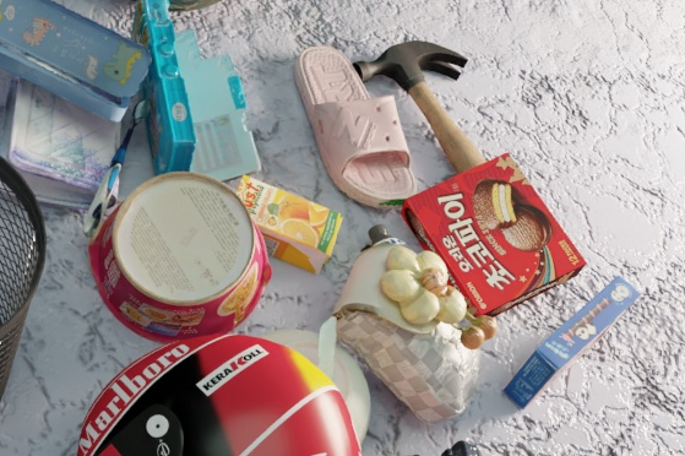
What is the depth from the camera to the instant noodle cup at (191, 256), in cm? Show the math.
Edge pixels: (87, 256), (268, 256)
Physical size parallel to the image plane ~ 17.8 cm
Size in pixels = 268 - 87 = 181 px
Focal length ~ 1120 px
Depth = focal length * physical size / size in pixels = 1120 * 17.8 / 181 = 110.1 cm
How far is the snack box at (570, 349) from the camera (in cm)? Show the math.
Edge pixels: (509, 398), (630, 284)
Physical size parallel to the image plane ~ 17.2 cm
Size in pixels = sqrt((630 - 509)**2 + (398 - 284)**2) = 166 px
Depth = focal length * physical size / size in pixels = 1120 * 17.2 / 166 = 116.0 cm
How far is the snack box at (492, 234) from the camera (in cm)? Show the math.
Edge pixels: (450, 176), (535, 296)
Physical size parallel to the image plane ~ 16.0 cm
Size in pixels = sqrt((535 - 450)**2 + (296 - 176)**2) = 147 px
Depth = focal length * physical size / size in pixels = 1120 * 16.0 / 147 = 121.9 cm
